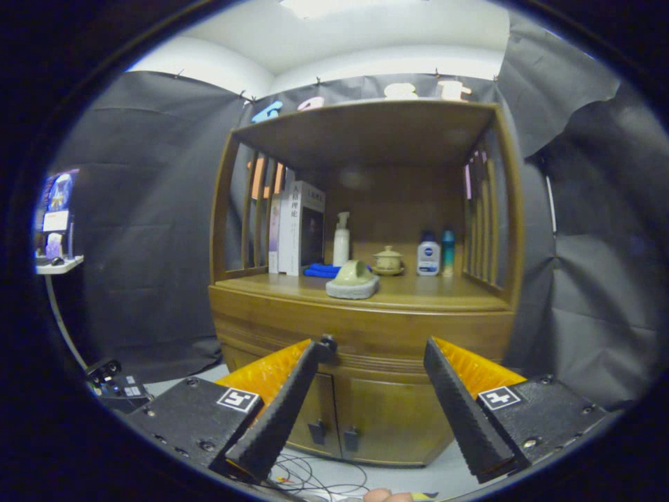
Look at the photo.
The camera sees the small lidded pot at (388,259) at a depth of 0.574 m.
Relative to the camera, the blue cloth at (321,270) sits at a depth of 0.555 m.
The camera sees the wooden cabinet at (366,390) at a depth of 0.299 m.
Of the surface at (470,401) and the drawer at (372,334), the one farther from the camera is the drawer at (372,334).
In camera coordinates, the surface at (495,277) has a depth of 0.325 m.
